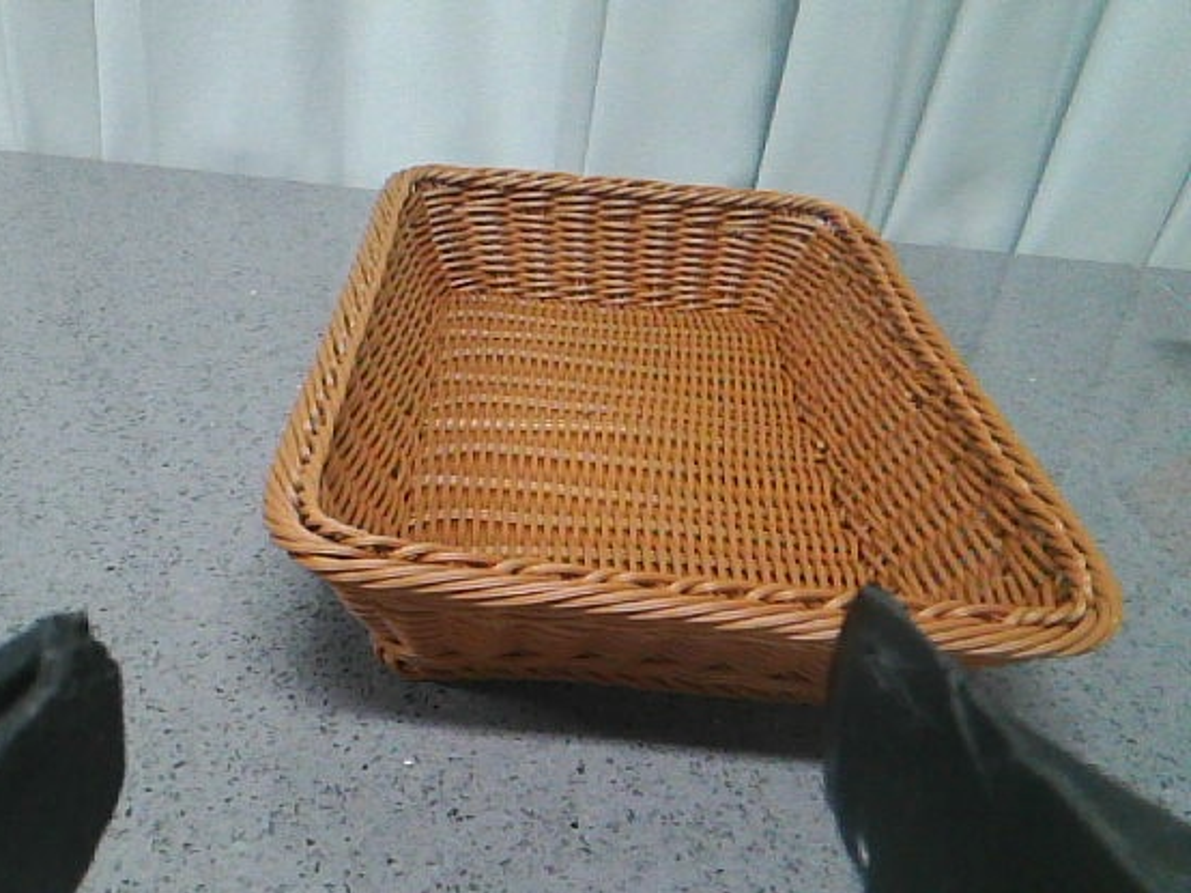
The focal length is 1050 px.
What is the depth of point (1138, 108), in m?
0.673
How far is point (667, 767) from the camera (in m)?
0.310
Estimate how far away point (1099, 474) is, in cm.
48.1
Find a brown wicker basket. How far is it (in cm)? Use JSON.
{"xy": [615, 431], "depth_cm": 44.9}
